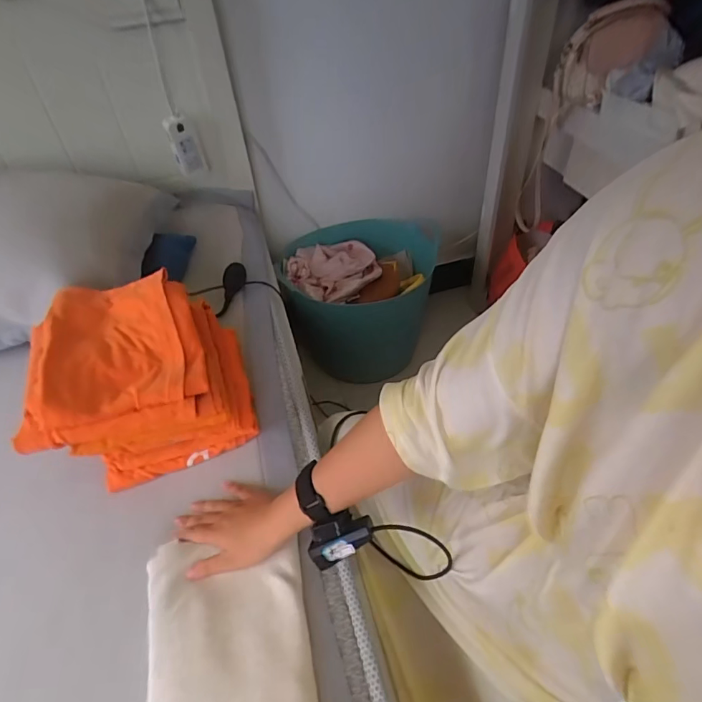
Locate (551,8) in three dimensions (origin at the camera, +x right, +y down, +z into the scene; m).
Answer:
(0.444, -0.758, 1.034)

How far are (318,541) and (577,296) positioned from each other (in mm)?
352

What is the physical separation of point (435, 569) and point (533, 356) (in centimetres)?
35.0

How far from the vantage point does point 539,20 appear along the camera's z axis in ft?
3.398

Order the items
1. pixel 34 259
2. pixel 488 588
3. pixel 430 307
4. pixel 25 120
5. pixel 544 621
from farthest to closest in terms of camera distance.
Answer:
1. pixel 430 307
2. pixel 25 120
3. pixel 34 259
4. pixel 488 588
5. pixel 544 621

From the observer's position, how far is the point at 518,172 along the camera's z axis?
1.319 m

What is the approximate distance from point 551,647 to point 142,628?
436 millimetres

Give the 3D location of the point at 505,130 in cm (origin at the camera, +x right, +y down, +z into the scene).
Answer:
(39.5, -56.4, 119.7)

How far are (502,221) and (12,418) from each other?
1318 millimetres

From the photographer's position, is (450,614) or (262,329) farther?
(262,329)

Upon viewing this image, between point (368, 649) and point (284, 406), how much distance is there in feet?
1.131

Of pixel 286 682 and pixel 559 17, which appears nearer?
pixel 286 682

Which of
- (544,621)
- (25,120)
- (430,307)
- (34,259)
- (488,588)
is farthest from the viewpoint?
(430,307)

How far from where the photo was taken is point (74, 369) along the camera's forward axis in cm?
55.1

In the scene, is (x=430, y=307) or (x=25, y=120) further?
(x=430, y=307)

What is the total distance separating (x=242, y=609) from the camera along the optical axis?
0.503 metres

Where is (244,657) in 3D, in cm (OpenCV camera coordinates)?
(-10.6, 30.7, 46.8)

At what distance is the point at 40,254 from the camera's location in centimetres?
72.1

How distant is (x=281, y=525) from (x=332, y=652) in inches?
5.55

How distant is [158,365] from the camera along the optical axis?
589 mm

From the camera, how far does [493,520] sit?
51.3 cm

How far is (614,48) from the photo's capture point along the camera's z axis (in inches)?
36.99

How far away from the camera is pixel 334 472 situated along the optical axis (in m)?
0.470
